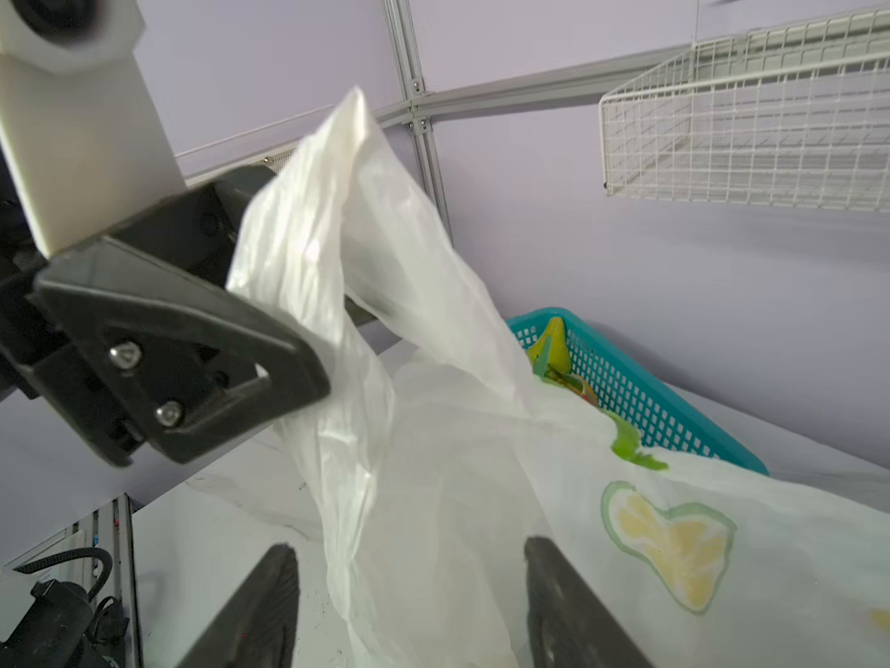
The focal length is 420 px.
- Tell the distance of the fingers tips to the teal basket at pixel [672, 427].
A: 82.8 centimeters
B: 44.7 centimeters
- B
